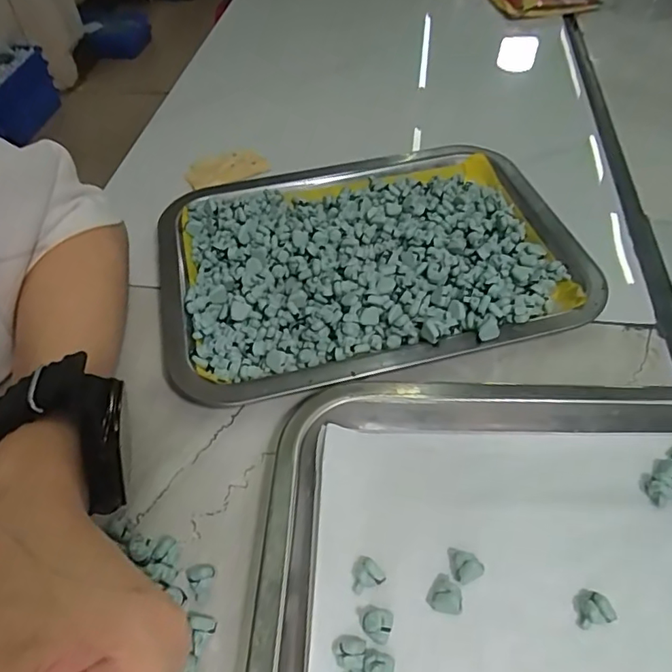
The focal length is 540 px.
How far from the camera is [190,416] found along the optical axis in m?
0.30

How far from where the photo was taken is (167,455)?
287 mm

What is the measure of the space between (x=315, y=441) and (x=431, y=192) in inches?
8.96

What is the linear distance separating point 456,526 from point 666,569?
0.09m

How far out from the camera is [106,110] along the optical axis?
0.974 ft

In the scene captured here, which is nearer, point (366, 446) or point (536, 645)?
point (536, 645)

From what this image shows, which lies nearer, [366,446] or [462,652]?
[462,652]

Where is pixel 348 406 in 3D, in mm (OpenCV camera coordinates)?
(7, 37, 283)

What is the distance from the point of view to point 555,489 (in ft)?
0.87

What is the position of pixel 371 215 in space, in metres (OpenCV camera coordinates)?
(0.024, -0.083, 0.376)

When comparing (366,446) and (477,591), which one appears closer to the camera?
(477,591)

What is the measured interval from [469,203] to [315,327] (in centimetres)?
15.9

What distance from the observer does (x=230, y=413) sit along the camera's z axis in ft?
0.99

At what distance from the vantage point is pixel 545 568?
9.59 inches

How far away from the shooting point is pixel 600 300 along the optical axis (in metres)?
0.34

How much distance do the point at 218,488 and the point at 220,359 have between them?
0.07m

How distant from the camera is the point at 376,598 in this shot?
0.23 meters

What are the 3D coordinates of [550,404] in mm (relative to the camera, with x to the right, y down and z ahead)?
(111, 35, 282)

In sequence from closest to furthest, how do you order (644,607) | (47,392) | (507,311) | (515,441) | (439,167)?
(47,392), (644,607), (515,441), (507,311), (439,167)

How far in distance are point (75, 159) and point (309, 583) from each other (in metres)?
0.27

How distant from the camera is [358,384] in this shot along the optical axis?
28.9cm

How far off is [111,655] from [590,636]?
0.616 ft

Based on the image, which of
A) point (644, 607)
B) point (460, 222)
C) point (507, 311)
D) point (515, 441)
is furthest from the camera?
point (460, 222)
